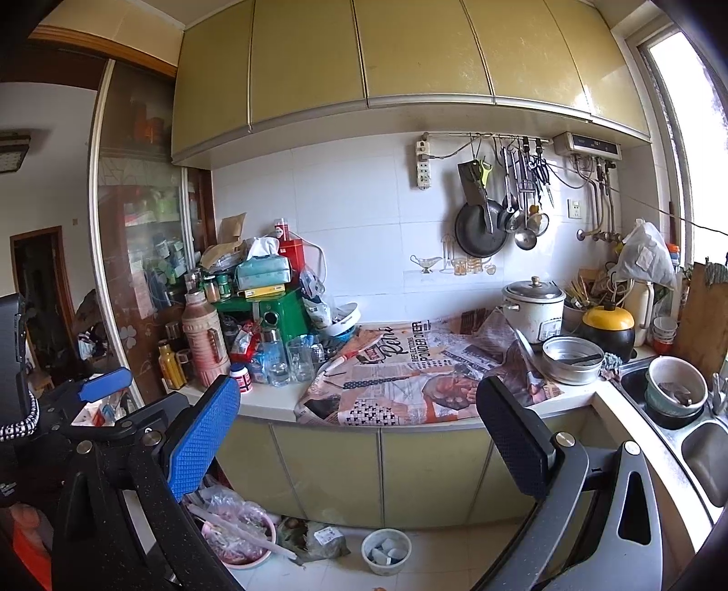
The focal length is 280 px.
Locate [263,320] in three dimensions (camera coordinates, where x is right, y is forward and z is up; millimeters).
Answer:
(-314, 909, -66)

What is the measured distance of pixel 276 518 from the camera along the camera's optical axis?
983 mm

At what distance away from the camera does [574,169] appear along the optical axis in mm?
843

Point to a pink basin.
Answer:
[241,532]

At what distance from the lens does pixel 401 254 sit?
1110 millimetres

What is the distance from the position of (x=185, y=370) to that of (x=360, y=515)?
857 millimetres

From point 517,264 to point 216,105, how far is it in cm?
135.1

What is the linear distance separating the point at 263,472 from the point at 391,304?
855 mm

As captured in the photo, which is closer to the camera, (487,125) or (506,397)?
(506,397)

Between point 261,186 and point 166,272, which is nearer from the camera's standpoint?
point 166,272

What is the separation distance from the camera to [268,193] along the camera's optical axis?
112.8cm

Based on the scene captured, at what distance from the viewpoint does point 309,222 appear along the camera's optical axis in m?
1.136

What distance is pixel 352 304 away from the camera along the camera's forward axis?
1.144 metres

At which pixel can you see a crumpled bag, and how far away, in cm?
[319,539], 84.6 cm

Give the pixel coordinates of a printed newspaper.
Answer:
[419,378]

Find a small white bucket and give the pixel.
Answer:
(386, 550)

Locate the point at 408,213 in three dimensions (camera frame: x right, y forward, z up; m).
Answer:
(0.205, 1.061, 0.346)

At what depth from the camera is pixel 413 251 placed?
109.9cm

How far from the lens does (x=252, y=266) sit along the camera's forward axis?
963 mm

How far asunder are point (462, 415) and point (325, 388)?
0.404 meters

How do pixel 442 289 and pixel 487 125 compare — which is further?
pixel 442 289
